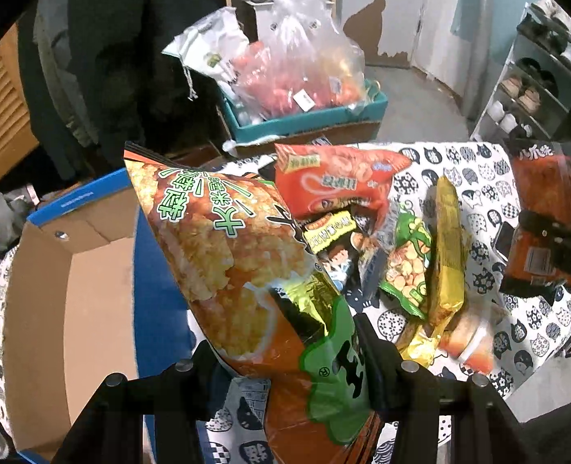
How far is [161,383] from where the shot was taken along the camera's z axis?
0.063 metres

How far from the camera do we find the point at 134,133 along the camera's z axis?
445 mm

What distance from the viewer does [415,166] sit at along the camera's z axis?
0.342 meters

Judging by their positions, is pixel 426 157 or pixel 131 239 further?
pixel 426 157

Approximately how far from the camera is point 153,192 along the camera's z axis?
0.085 m

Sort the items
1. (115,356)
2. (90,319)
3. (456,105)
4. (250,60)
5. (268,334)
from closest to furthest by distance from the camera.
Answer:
(268,334), (115,356), (90,319), (250,60), (456,105)

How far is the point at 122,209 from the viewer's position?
25.4 centimetres

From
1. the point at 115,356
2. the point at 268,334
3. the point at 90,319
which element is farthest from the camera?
the point at 90,319

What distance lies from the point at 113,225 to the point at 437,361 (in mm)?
424

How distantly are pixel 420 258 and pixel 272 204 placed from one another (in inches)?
7.35

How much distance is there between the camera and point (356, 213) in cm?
28.6

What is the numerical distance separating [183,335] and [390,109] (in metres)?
1.314

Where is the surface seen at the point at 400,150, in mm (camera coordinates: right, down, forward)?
(177, -130, 348)

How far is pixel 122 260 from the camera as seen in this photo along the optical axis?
0.937 ft

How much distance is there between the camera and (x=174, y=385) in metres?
0.062

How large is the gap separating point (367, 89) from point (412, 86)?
113.9cm

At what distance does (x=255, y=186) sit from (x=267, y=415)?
9.2cm

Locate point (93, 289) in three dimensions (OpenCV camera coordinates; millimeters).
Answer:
(-267, 72, 264)

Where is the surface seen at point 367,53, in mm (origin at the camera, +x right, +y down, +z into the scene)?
(534, -1232, 1320)

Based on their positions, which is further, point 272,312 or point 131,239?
point 131,239

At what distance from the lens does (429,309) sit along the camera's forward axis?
204 millimetres

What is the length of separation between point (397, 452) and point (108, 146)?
61.0 centimetres

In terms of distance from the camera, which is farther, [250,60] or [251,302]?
[250,60]
